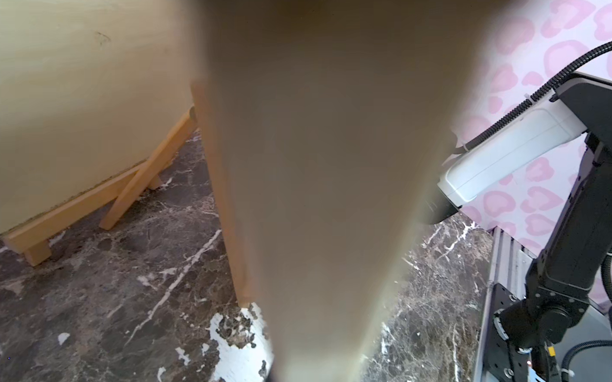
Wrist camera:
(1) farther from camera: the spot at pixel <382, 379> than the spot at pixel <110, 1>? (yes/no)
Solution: Yes.
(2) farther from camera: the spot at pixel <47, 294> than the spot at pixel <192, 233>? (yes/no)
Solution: No.
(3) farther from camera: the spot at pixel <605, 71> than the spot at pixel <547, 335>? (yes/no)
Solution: Yes.
